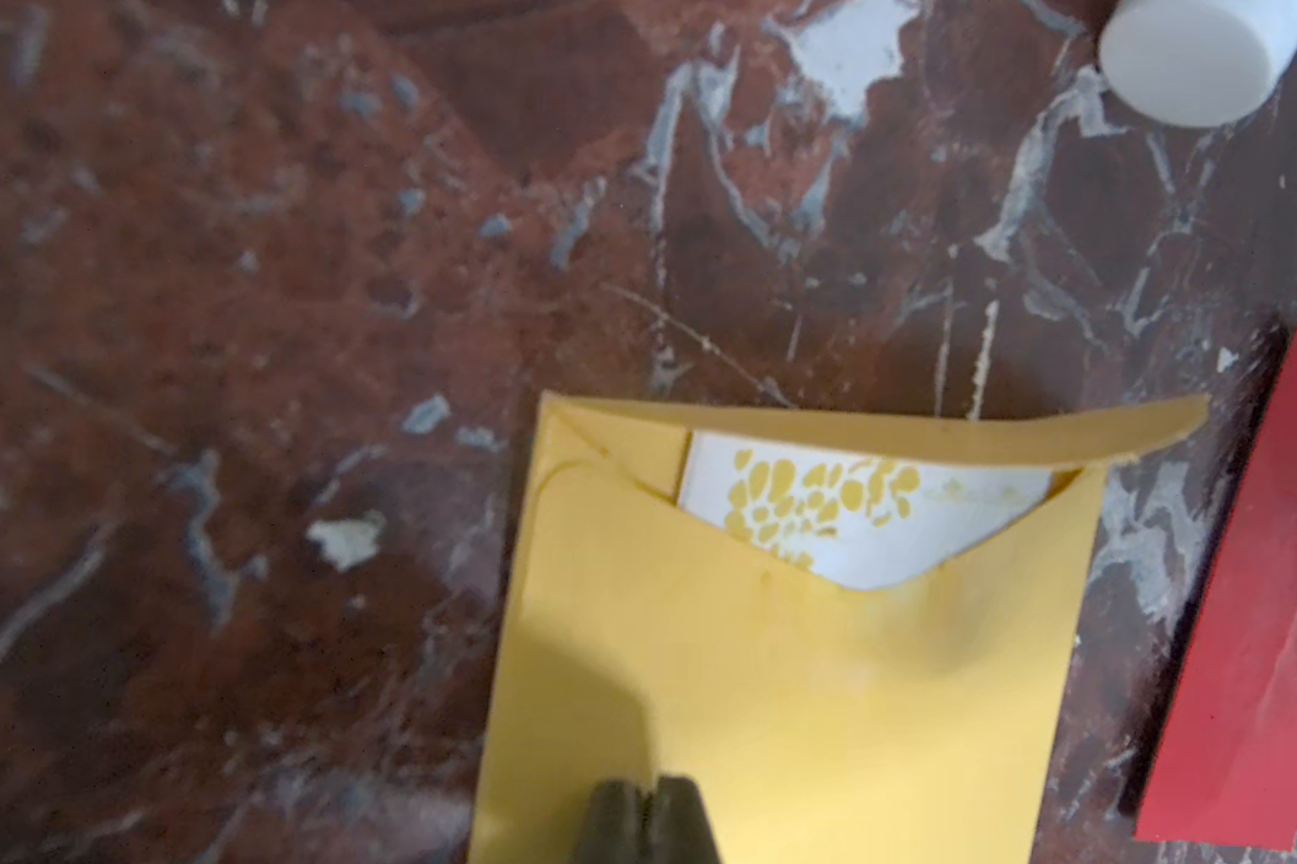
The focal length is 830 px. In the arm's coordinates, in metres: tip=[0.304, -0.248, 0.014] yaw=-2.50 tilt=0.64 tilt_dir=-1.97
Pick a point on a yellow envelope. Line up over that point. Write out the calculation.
Yellow envelope: pixel (859, 718)
Where the gripper would land: (625, 799)
Gap right in the image ≈ 0.037 m
Gap up in the image ≈ -0.001 m
Image right, in the arm's axes = (cos(yaw), sin(yaw)) = (cos(-2.50), sin(-2.50)) = (-0.801, -0.598)
Image up, in the arm's axes = (-sin(yaw), cos(yaw)) = (0.598, -0.801)
Move = gap right * image right + gap up * image up = 0.037 * (-0.801, -0.598) + (-0.001) * (0.598, -0.801) = (-0.030, -0.021) m
Target = tip + move = (0.304, -0.248) + (-0.030, -0.021) = (0.274, -0.269) m
Distance to move = sqrt((-0.030)^2 + (-0.021)^2) = 0.037 m
Lined up before moving (within 0.02 m)? 0.037 >= 0.02, so no
